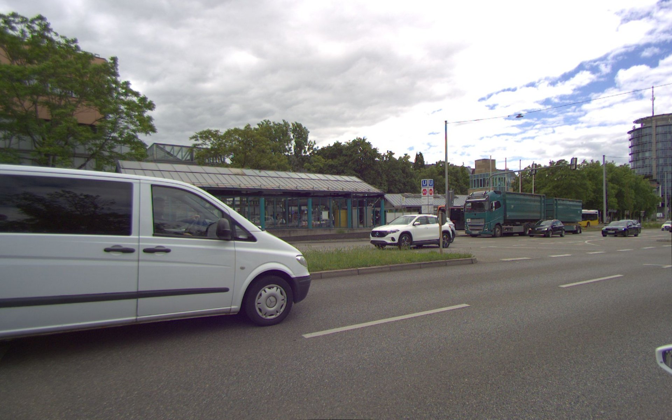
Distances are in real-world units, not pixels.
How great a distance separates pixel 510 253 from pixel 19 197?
514 inches

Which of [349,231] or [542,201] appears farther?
[542,201]

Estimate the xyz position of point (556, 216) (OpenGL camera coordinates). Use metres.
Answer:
(22.84, -0.44, -36.06)

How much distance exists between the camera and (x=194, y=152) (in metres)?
32.6

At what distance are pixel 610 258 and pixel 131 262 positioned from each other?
13944 millimetres

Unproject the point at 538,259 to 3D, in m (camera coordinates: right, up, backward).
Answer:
(6.42, -1.43, -11.07)

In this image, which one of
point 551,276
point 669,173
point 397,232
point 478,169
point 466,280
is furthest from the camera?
point 478,169

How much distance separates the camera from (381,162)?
66.3m

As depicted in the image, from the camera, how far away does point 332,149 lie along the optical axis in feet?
228

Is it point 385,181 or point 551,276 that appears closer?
point 551,276

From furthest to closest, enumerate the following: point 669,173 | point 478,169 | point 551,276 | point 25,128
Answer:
point 478,169, point 669,173, point 25,128, point 551,276

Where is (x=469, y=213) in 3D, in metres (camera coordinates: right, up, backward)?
(11.58, -0.07, -30.57)

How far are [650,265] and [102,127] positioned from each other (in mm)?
28836

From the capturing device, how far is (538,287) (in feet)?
22.7

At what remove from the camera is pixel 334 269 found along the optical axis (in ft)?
26.1

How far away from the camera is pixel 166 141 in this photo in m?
32.9

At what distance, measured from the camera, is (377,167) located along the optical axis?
64.9m

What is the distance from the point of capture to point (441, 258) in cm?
983

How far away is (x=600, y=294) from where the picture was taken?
642 cm

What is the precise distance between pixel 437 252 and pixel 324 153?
61.2 meters

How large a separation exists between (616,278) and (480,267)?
2.92 meters

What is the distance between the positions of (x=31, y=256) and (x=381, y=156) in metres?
68.6
